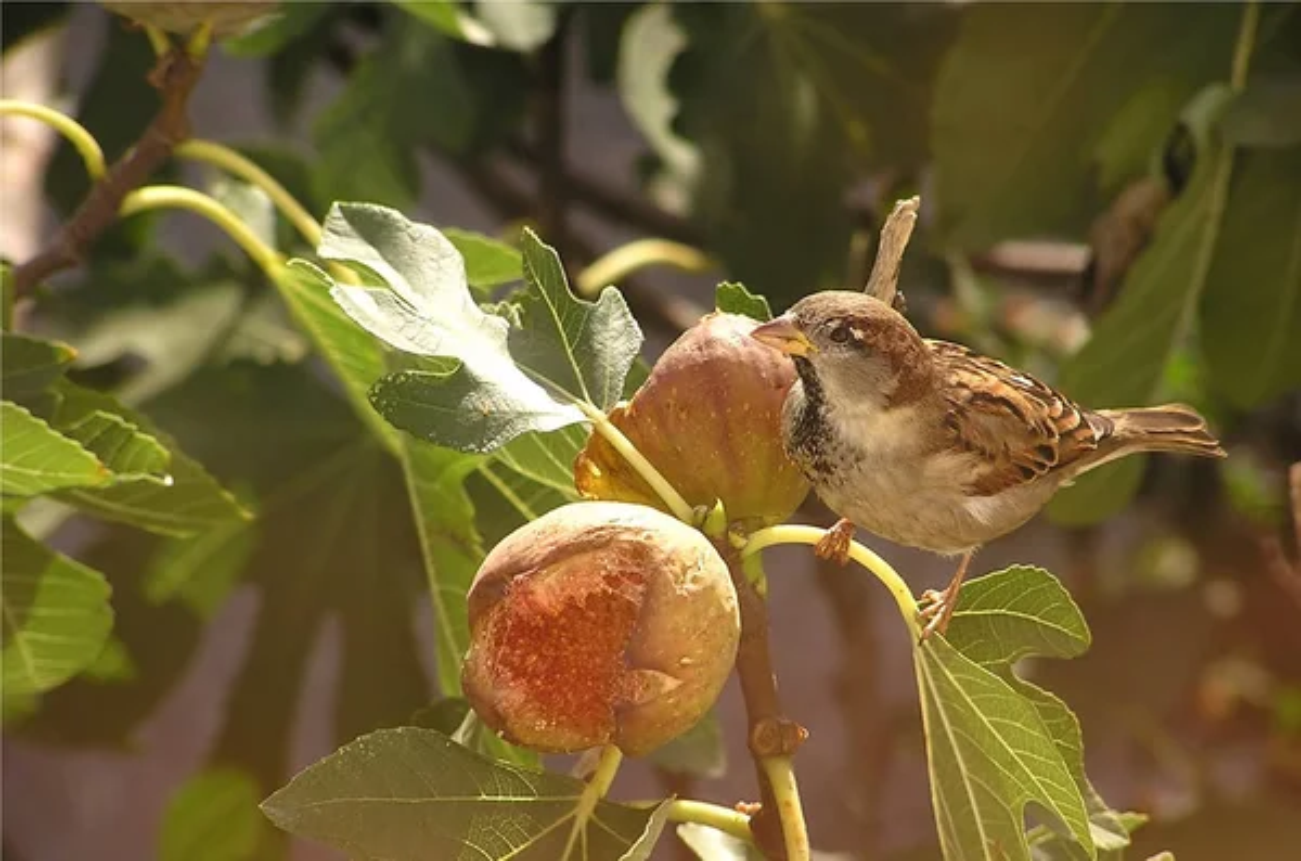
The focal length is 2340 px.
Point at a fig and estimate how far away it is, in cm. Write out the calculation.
Pixel: (599, 630)
Edge pixels: (462, 675), (731, 586)
Apparent size = √((731 − 462)² + (675 − 586)²) = 283 px
Actual size ≈ 5.0 cm
Distance = focal length × actual size ÷ apparent size = 2340 × 5.0 ÷ 283 = 41.3 cm
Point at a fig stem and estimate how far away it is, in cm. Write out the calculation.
Pixel: (855, 554)
Edge pixels: (753, 532), (916, 599)
Apparent size = √((916 − 753)² + (599 − 532)²) = 176 px
Actual size ≈ 3.4 cm
Distance = focal length × actual size ÷ apparent size = 2340 × 3.4 ÷ 176 = 45.2 cm
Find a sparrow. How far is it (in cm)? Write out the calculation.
Pixel: (937, 434)
Edge pixels: (786, 400), (1219, 456)
Apparent size = √((1219 − 786)² + (456 − 400)²) = 437 px
Actual size ≈ 8.0 cm
Distance = focal length × actual size ÷ apparent size = 2340 × 8.0 ÷ 437 = 42.8 cm
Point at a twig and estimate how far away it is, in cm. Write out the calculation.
Pixel: (122, 172)
Edge pixels: (22, 296), (202, 57)
Apparent size = √((202 − 22)² + (296 − 57)²) = 299 px
Actual size ≈ 7.2 cm
Distance = focal length × actual size ÷ apparent size = 2340 × 7.2 ÷ 299 = 56.3 cm
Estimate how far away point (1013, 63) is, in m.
0.697
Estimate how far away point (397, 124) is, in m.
0.791
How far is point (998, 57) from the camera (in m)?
0.695
